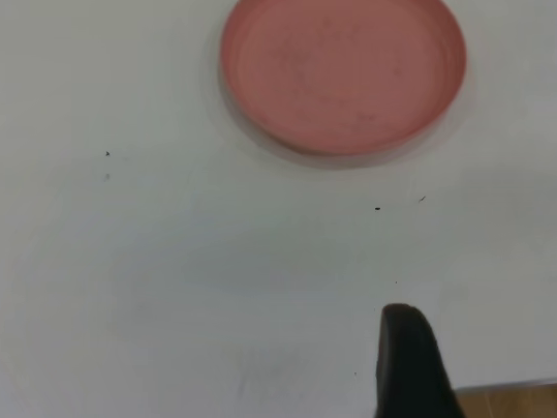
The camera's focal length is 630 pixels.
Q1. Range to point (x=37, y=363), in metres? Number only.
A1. 0.417

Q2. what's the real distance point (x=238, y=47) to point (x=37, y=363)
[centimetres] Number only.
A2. 28.1

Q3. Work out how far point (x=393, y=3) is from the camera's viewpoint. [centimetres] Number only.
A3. 53.8

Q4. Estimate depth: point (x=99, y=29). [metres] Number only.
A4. 0.543

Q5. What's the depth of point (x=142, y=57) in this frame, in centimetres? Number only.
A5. 53.0

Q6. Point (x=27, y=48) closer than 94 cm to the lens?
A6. yes

